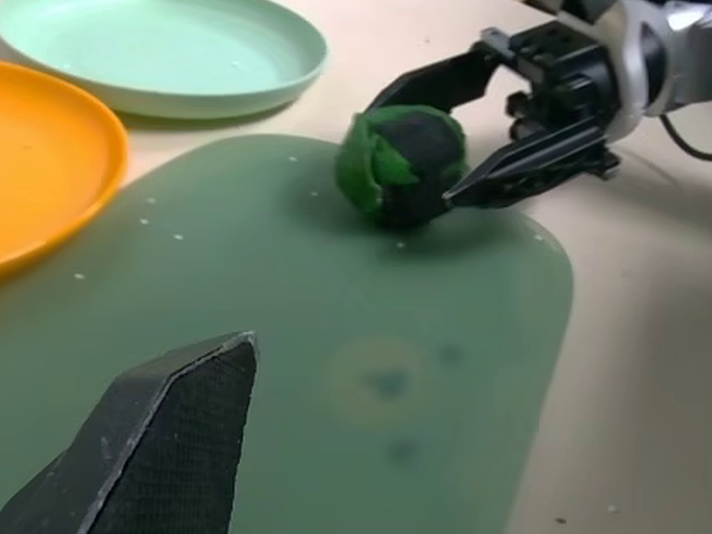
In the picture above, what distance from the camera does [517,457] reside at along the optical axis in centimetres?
22.4

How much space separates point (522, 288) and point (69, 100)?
9.43 inches

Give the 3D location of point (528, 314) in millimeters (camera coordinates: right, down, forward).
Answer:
(74, 20, 286)

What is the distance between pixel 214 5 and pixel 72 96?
18.9cm

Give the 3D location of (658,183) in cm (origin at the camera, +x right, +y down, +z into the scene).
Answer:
(19.1, -5.3, 41.3)

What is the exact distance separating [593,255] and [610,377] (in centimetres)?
8.6

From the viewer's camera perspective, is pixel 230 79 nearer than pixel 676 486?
No

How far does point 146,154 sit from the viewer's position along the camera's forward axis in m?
0.351

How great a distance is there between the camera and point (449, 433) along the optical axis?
22.8 cm

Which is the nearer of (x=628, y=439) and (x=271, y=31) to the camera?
(x=628, y=439)

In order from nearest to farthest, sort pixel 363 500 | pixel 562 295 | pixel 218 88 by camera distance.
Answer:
pixel 363 500
pixel 562 295
pixel 218 88

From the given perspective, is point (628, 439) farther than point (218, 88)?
No

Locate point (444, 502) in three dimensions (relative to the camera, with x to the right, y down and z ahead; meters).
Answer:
(0.027, 0.073, 0.206)

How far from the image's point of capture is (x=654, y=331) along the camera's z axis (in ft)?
0.950

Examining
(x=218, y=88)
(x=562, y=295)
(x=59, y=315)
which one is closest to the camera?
(x=59, y=315)

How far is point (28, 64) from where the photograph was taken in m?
0.379

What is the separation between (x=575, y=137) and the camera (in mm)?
301

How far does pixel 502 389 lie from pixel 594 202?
17.2cm

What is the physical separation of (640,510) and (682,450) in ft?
0.124

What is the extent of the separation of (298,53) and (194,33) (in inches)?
2.93

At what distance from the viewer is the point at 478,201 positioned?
0.299 metres

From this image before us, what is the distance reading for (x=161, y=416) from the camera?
0.072 m

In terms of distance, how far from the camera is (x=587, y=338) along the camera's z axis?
28.0 cm
